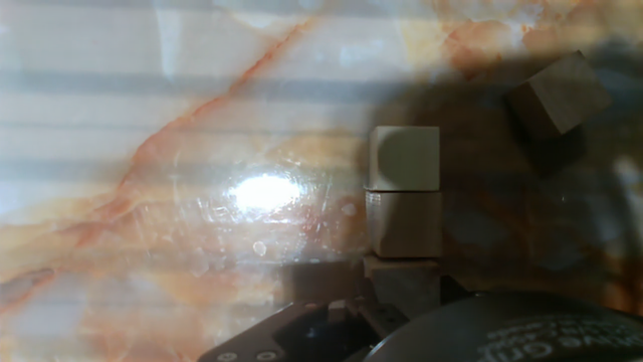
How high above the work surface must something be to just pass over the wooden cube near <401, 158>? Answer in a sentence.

Its top is 0.030 meters up.

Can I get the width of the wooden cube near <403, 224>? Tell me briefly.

About 0.036 meters across.

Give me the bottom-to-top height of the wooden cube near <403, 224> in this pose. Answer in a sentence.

Its top is 0.030 meters up.

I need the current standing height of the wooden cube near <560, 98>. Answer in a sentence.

It stands 0.030 meters high.

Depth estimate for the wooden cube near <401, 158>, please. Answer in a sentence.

The camera is 0.210 meters from the wooden cube near <401, 158>.

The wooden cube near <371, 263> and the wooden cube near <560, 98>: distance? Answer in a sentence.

That's roughly 0.117 meters.

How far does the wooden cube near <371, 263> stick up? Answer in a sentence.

It's 0.036 meters tall.

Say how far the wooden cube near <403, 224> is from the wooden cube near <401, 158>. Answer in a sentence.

I get 0.031 meters.

